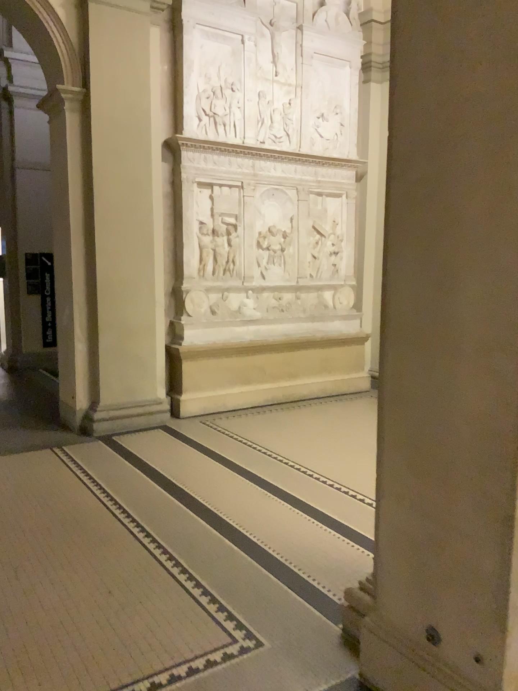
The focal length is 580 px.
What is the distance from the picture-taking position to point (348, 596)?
247cm

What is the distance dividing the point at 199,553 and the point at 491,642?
1.74 meters

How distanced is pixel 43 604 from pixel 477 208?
250 cm

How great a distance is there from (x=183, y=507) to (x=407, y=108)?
2798 mm

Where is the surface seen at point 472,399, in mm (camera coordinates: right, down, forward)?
(664, 191, 1787)

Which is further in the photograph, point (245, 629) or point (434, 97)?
point (245, 629)

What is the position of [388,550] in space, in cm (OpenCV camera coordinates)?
(48, 79, 213)

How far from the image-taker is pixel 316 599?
2.73m

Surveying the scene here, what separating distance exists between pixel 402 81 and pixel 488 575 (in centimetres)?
163

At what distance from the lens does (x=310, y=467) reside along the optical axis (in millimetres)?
4562

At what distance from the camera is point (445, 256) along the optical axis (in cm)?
184

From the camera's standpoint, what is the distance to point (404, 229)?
1990 millimetres

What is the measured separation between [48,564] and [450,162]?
8.94 feet

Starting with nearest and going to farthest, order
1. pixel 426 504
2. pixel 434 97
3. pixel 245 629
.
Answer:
pixel 434 97 < pixel 426 504 < pixel 245 629

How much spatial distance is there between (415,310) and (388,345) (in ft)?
0.58

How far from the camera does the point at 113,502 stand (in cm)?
382

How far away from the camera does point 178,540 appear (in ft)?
10.9

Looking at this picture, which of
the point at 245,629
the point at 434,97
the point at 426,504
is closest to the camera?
the point at 434,97

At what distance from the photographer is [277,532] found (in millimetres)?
3430

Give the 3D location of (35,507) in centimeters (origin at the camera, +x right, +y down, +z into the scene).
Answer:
(-144, 110, 374)

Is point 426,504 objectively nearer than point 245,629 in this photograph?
Yes

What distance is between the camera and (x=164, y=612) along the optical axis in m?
2.62
